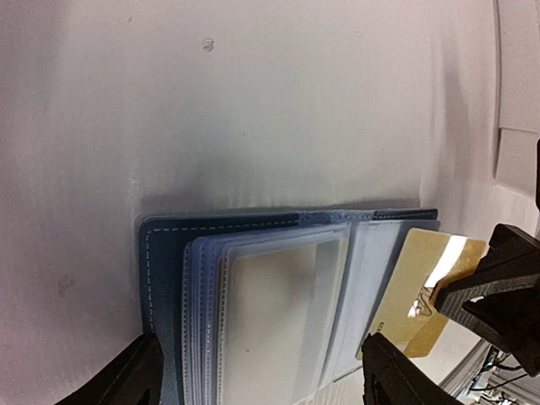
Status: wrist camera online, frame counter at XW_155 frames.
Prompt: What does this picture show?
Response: A black gripper holds a gold-coloured card beside an open dark blue card holder with clear plastic sleeves.

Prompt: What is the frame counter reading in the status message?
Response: The frame counter is at XW_155 frames.

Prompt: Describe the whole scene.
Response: An open card holder with a dark blue stitched cover and clear plastic sleeves lies on a pale, lightly marked surface. At the right, black gripper fingers hold a shiny gold-coloured card over it. Some dark cables can be seen in the bottom right corner.

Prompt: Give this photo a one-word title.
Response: Cardholder

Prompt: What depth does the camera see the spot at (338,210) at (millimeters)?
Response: roughly 135 millimetres

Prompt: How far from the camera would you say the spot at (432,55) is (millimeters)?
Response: roughly 156 millimetres

